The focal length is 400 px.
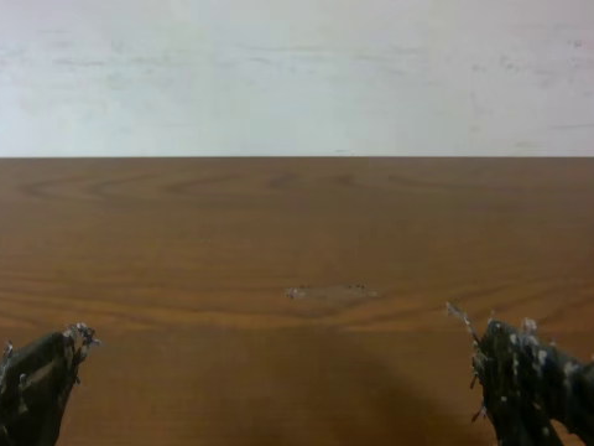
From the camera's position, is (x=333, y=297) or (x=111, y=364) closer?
(x=111, y=364)

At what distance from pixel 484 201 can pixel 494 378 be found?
0.47 meters

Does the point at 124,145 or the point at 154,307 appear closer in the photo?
the point at 154,307

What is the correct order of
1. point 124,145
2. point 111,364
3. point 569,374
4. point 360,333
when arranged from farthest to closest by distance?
point 124,145, point 360,333, point 111,364, point 569,374

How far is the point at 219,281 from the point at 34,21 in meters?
0.44

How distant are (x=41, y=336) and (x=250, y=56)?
41.6cm

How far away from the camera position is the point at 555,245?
1.436 feet

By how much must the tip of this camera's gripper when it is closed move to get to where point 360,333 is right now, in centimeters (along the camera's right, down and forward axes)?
(5.7, 5.3, 22.8)

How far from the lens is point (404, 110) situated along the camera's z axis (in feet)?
1.92

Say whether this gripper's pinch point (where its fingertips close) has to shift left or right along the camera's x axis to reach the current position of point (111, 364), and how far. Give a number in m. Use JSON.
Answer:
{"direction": "left", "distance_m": 0.128}

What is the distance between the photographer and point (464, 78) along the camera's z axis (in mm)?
569

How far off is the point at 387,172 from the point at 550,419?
1.704 ft

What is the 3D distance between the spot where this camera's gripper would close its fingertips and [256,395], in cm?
19.5

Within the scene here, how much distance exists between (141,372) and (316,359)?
12.7cm

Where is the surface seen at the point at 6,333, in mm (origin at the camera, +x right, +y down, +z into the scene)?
(-232, 89, 302)

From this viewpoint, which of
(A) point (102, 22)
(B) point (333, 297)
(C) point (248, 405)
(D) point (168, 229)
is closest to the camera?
(C) point (248, 405)

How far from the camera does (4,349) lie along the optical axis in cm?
28.9

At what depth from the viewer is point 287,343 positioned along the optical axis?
310 millimetres

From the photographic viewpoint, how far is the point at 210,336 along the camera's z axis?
1.023 feet

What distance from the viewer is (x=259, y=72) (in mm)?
547

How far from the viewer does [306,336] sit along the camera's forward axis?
0.32 metres

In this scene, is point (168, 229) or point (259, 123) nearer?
point (168, 229)

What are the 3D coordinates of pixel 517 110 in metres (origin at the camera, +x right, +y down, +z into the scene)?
(0.315, -0.161, 0.596)

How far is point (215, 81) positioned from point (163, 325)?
36.3cm

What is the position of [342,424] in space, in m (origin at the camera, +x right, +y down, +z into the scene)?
(0.028, 0.127, 0.257)

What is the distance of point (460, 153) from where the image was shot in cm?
62.4

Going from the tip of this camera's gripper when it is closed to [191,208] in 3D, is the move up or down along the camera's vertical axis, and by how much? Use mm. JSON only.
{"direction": "up", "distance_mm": 52}
